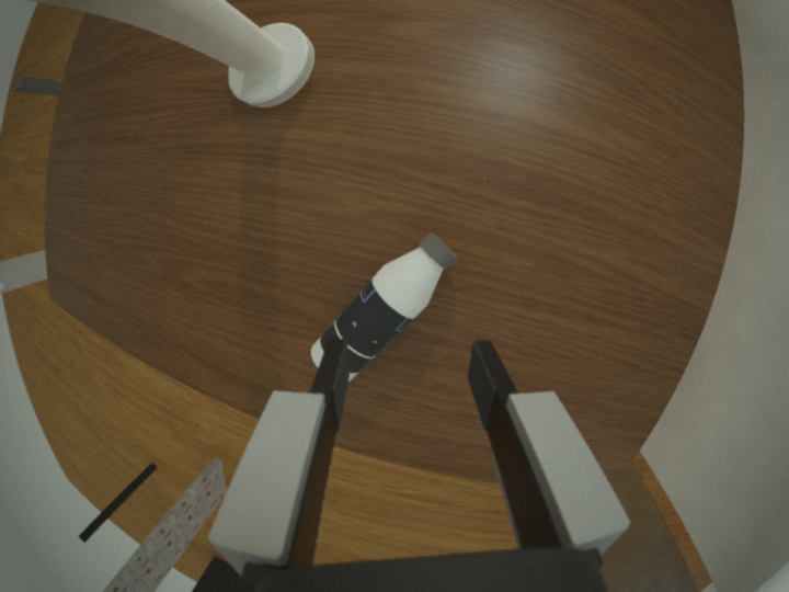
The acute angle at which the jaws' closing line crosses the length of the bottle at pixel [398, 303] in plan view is 49 degrees.
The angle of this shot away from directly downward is 18 degrees.
